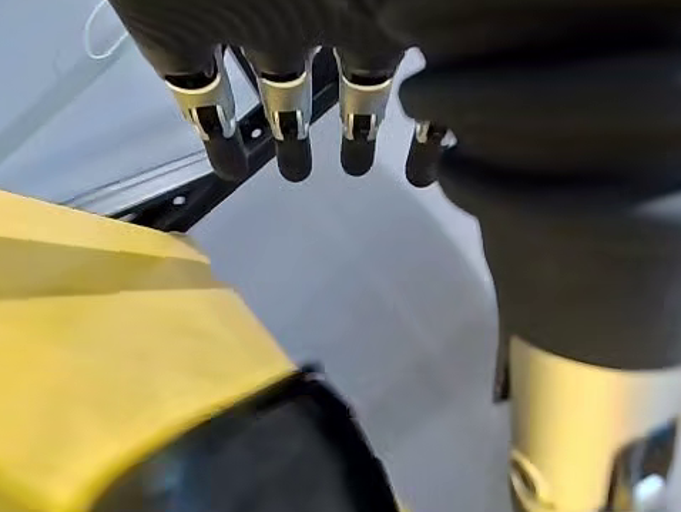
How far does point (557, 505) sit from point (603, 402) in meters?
0.02

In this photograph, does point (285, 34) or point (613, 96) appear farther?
point (285, 34)

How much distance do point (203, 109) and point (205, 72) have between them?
0.95 inches

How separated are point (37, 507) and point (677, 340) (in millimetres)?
138

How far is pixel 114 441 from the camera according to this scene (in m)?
0.13

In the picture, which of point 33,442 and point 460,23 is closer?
point 460,23

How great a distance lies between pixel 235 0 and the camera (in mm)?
76

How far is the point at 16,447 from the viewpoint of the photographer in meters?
0.11

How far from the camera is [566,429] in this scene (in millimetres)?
67

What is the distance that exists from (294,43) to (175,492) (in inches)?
5.62

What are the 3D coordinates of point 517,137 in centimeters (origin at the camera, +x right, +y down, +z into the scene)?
(2.1, -1.4, 5.5)

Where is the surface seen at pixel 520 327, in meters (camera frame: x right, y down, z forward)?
(0.026, 0.010, 0.066)

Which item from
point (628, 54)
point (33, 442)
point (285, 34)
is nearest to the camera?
point (628, 54)

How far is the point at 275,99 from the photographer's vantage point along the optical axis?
0.499ft

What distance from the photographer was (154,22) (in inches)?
3.32

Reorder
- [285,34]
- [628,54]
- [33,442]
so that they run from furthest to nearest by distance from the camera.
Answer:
[33,442] → [285,34] → [628,54]

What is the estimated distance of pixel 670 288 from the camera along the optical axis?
0.06 metres

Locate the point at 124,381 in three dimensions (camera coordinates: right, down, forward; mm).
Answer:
(-79, 46, 155)

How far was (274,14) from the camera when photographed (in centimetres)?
7.8

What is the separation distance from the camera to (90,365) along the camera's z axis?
0.15 m

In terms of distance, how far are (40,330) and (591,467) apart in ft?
0.52

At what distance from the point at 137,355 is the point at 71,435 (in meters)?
0.05
